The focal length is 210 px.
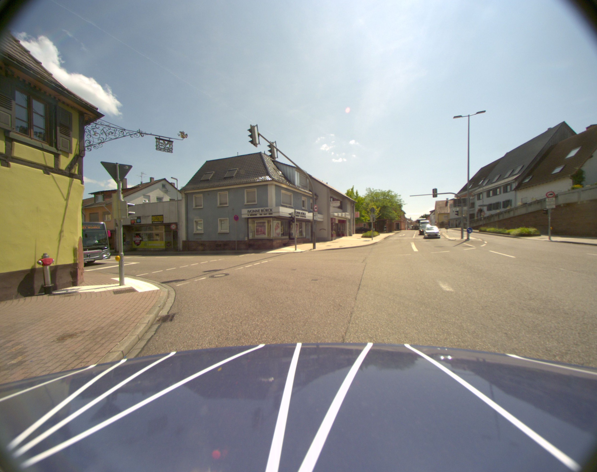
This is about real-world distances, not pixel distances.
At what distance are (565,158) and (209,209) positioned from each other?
4778 cm

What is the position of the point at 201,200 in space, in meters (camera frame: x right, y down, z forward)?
(-10.52, -4.09, 22.57)

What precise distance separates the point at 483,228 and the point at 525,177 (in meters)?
12.5

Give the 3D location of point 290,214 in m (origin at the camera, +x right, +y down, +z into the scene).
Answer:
(-0.91, -2.30, 20.13)

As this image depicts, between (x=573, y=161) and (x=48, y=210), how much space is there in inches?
1933

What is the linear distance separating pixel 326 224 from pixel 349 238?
395cm

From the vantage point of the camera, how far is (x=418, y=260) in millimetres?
10808

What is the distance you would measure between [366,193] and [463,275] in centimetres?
4622

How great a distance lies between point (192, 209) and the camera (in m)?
22.9

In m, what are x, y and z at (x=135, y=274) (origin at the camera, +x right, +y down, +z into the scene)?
(-8.40, 1.86, 10.75)

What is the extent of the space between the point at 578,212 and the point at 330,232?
80.5 ft

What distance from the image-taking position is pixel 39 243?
6255mm

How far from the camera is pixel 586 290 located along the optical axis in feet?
17.0

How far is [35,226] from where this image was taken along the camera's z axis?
6164 mm

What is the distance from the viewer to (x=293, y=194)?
22.9 m

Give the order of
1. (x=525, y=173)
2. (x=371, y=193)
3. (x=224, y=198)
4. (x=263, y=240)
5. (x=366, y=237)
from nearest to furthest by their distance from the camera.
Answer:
1. (x=263, y=240)
2. (x=224, y=198)
3. (x=366, y=237)
4. (x=525, y=173)
5. (x=371, y=193)

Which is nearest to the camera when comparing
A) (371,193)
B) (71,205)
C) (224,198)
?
(71,205)

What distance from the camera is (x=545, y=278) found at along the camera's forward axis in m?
6.38

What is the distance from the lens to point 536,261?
30.2 ft

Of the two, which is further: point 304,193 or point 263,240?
point 304,193

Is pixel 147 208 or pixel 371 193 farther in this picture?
pixel 371 193

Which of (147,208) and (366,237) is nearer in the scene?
(147,208)

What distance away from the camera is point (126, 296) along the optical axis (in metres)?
6.57
